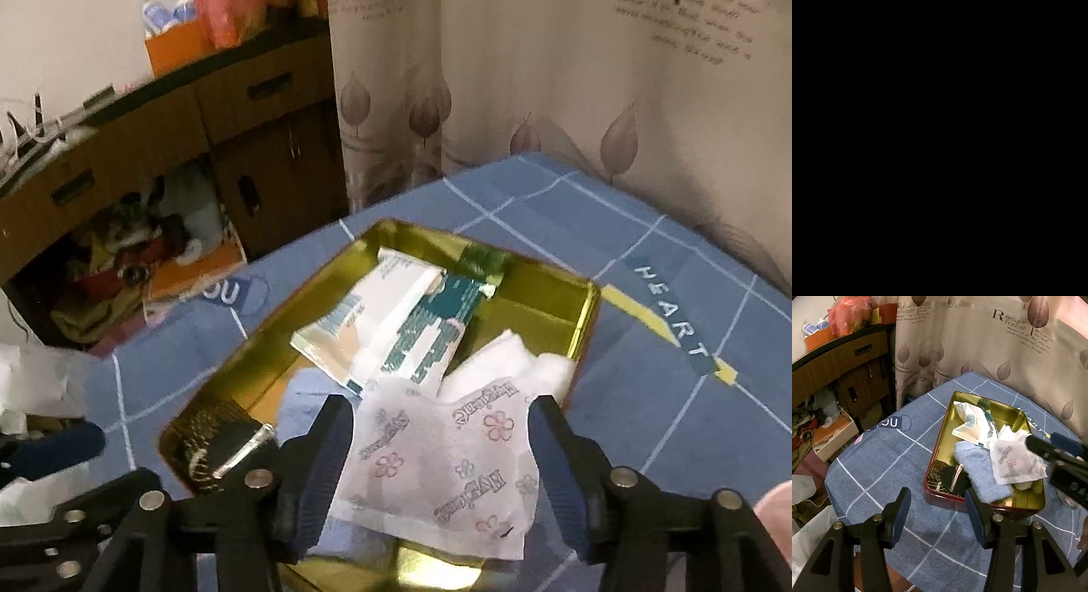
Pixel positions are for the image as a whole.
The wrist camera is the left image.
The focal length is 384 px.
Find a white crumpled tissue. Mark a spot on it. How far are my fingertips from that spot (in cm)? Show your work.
Where the fingertips would meet: at (442, 409), depth ≈ 12.9 cm
White crumpled tissue: at (503, 356), depth ≈ 22.4 cm
Forward = object depth − fingertip depth = 22.4 − 12.9 = 9.5 cm
Right of the fingertips ≈ 3.7 cm
Down from the fingertips ≈ -0.5 cm
Distance = √(forward² + right² + down²) = √(9.5² + 3.7² + (-0.5)²) = 10.2 cm
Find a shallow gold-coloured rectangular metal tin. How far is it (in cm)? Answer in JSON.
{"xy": [589, 319], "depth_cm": 21.6}
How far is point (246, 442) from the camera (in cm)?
18.3
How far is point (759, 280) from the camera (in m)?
0.295
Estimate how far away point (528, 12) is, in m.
0.356
